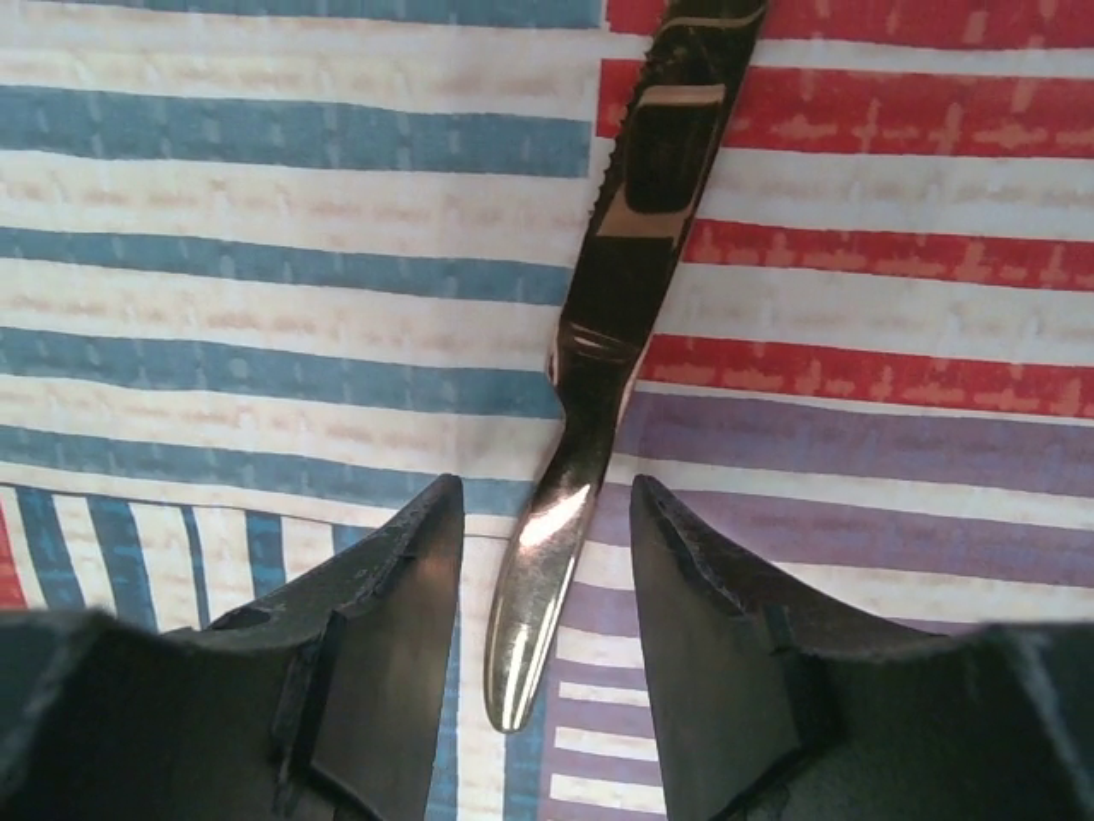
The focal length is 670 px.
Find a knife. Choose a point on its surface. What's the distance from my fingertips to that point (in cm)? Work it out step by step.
Where the fingertips would meet: at (543, 485), depth: about 14.9 cm
Knife: at (705, 41), depth: about 11.8 cm
Ahead = object depth - fingertip depth = 11.8 - 14.9 = -3.1 cm
Right of the fingertips: about 2.9 cm
Down from the fingertips: about -8.3 cm
Distance = sqrt(ahead^2 + right^2 + down^2) = sqrt((-3.1)^2 + 2.9^2 + (-8.3)^2) = 9.3 cm
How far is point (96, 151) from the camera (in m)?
0.139
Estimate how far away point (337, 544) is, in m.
0.170
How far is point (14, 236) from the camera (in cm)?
14.9
